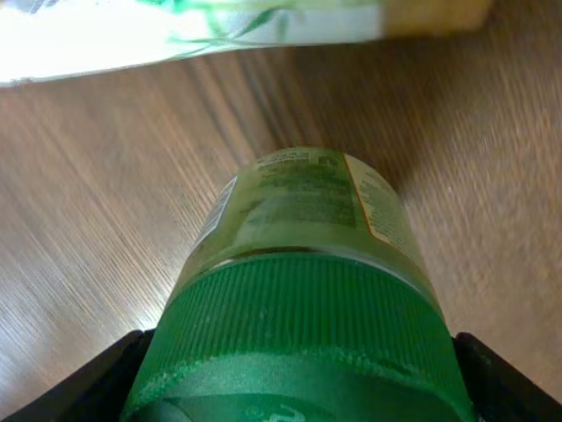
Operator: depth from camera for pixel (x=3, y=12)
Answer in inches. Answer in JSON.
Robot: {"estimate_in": 4.4}
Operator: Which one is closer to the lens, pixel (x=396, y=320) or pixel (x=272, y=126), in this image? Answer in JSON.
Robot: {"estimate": "pixel (x=396, y=320)"}
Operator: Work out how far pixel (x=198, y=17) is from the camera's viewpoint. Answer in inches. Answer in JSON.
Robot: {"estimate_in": 4.1}
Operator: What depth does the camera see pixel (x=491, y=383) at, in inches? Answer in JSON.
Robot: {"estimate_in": 2.6}
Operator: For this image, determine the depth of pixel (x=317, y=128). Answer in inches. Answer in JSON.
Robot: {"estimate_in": 6.1}
